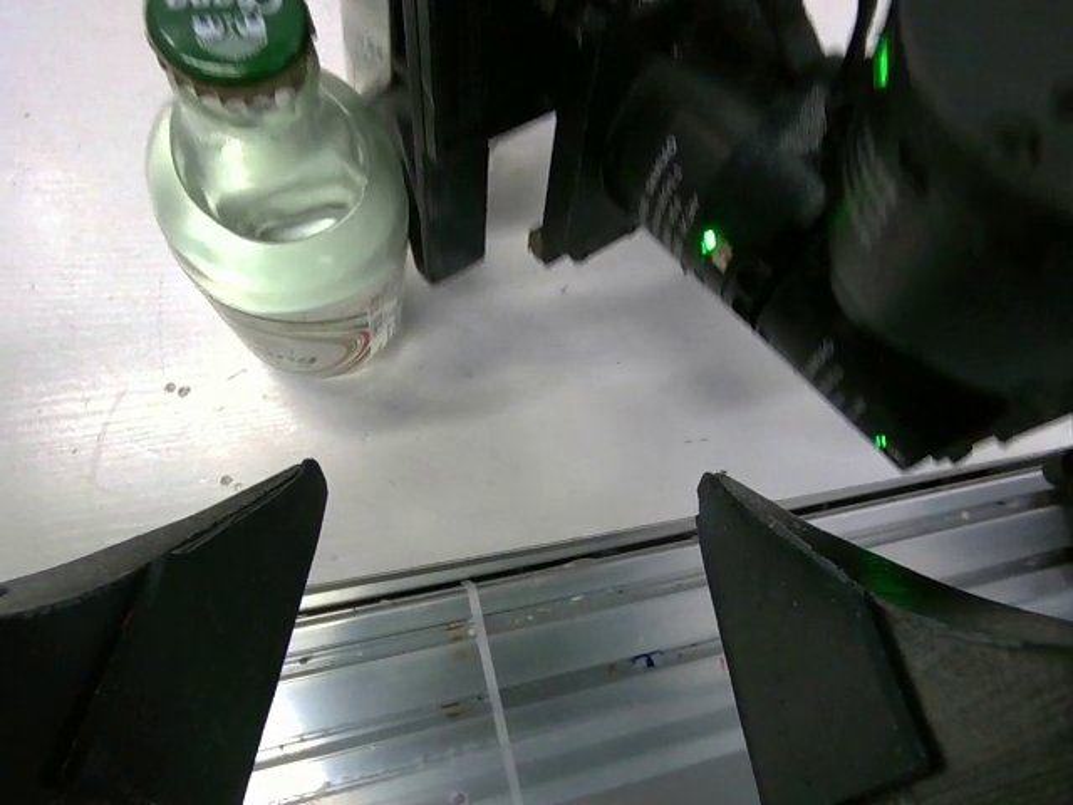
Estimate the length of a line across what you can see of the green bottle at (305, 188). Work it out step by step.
Real span ≈ 6.0 cm
Opposite edges: (150, 188), (404, 188)
Span in pixels = 404 − 150 = 254 px
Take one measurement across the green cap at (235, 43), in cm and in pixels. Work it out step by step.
Real span ≈ 2.7 cm
Opposite edges: (151, 43), (309, 43)
Span in pixels = 309 − 151 = 158 px
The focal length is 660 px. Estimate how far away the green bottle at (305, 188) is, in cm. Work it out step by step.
Depth = focal length × real span ÷ span in pixels = 660 × 6.0 ÷ 254 = 15.6 cm
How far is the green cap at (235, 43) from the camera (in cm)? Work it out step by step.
Depth = focal length × real span ÷ span in pixels = 660 × 2.7 ÷ 158 = 11.3 cm
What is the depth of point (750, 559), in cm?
11.4
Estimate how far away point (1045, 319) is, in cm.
9.4
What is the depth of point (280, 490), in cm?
12.7
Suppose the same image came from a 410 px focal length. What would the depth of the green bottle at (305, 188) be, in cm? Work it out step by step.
Depth = focal length × real span ÷ span in pixels = 410 × 6.0 ÷ 254 = 9.7 cm
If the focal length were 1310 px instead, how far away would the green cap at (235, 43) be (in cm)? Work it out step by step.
Depth = focal length × real span ÷ span in pixels = 1310 × 2.7 ÷ 158 = 22.4 cm
